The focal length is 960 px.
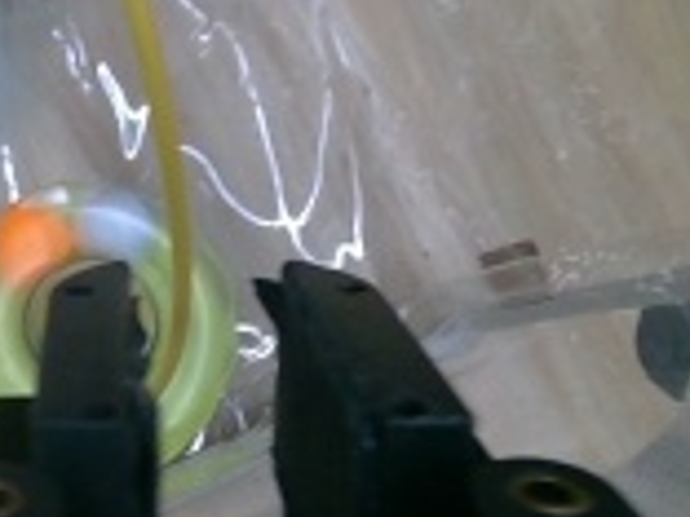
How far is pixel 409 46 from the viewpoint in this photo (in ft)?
1.22

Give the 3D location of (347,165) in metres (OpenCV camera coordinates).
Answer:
(-0.001, -0.033, 0.356)

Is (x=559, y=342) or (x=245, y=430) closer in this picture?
(x=245, y=430)

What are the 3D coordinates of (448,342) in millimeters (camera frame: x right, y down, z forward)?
(35, 30, 360)

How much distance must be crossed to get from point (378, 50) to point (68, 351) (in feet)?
0.97

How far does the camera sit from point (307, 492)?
90 mm

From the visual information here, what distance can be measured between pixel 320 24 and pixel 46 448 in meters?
0.30

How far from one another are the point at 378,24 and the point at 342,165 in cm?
5.6

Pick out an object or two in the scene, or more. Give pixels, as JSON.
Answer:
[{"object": "thin yellow wire", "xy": [143, 55]}]

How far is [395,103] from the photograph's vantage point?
1.207ft

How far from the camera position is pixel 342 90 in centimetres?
36.0

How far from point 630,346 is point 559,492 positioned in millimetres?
337

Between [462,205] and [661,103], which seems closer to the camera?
[462,205]

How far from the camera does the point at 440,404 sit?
0.260 feet

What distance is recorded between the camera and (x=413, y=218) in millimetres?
365

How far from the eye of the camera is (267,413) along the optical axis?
322 mm

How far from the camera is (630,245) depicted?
15.84 inches

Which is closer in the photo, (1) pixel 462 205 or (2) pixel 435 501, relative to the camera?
(2) pixel 435 501
